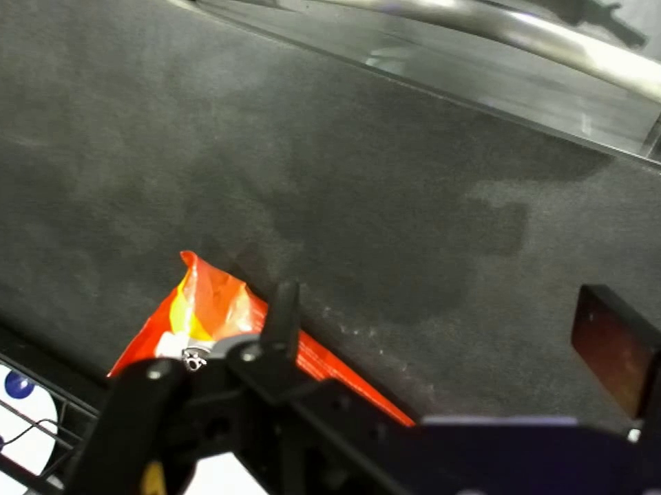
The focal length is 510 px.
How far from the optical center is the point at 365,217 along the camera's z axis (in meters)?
0.335

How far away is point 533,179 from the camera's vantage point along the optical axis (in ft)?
0.965

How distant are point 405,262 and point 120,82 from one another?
0.764ft

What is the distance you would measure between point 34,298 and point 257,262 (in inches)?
9.05

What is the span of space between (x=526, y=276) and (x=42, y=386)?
1.280ft

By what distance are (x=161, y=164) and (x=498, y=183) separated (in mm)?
234

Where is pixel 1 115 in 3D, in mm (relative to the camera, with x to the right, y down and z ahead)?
(-254, -102, 398)

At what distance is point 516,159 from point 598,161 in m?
0.044

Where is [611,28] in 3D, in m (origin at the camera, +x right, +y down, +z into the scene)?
(0.553, -0.432, 0.978)

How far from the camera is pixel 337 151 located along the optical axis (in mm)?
325

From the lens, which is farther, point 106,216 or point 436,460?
point 106,216

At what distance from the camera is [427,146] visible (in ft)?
1.003

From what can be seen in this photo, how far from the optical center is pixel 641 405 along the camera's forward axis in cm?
12.4

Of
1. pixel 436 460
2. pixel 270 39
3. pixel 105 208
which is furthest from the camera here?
pixel 105 208

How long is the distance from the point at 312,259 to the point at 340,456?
280mm

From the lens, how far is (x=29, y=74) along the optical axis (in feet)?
1.234

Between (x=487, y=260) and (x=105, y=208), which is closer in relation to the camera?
(x=487, y=260)

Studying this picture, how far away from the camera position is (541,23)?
13.43 inches

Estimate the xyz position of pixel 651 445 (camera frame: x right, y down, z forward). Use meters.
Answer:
(0.050, 0.031, 0.078)

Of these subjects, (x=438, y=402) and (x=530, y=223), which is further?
(x=438, y=402)

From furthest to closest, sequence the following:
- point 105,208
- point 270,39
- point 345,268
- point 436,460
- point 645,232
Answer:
point 105,208
point 345,268
point 270,39
point 645,232
point 436,460

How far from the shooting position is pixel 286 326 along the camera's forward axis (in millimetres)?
129

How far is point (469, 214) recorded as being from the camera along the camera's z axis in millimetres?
313
